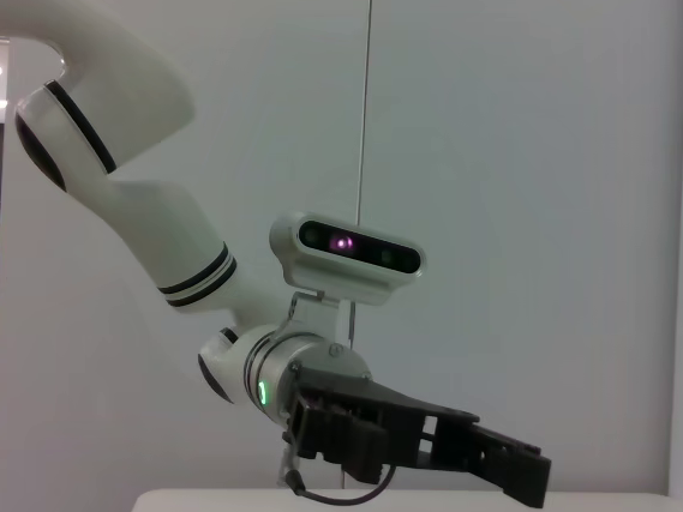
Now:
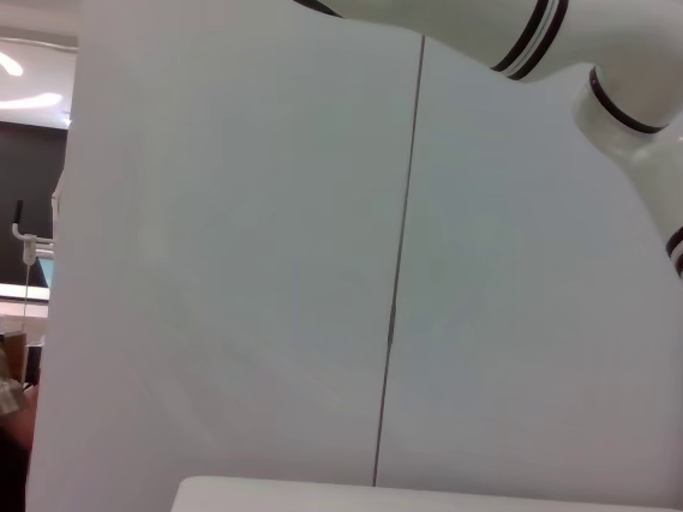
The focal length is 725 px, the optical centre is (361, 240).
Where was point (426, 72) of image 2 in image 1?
[374, 59]
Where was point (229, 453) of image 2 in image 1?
[191, 463]
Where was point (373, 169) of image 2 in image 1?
[325, 163]
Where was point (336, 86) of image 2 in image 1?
[281, 79]
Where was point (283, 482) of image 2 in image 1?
[248, 490]
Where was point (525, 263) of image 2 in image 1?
[486, 251]
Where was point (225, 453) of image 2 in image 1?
[186, 464]
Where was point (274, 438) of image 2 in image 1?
[236, 445]
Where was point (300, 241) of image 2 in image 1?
[253, 242]
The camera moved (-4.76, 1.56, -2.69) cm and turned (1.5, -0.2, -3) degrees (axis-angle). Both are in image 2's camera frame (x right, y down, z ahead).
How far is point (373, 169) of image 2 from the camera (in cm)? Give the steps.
Match in image 1: (325, 163)
Lens distortion: small
Corrected for the turn = (325, 163) rotated by (-1.5, 0.2, 3) degrees = (331, 180)
Parallax in x = 331 - 373 = -42 px
Pixels from centre = 331 - 361 = -30 px
Depth = (focal length * move right - pixels from centre * move ahead) / parallax = (725 * (-4.76) - (-30) * (-2.69)) / (-42) = (-3451 - 80.7) / (-42) = -3531.7 / (-42) = 84.1 cm
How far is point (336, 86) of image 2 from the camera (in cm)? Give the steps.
Match in image 1: (281, 79)
Lens distortion: small
Corrected for the turn = (281, 79) rotated by (-1.5, 0.2, 3) degrees = (292, 95)
Parallax in x = 292 - 336 = -44 px
Pixels from centre = 292 - 361 = -69 px
Depth = (focal length * move right - pixels from centre * move ahead) / parallax = (725 * (-4.76) - (-69) * (-2.69)) / (-44) = (-3451 - 185.61) / (-44) = -3636.61 / (-44) = 82.7 cm
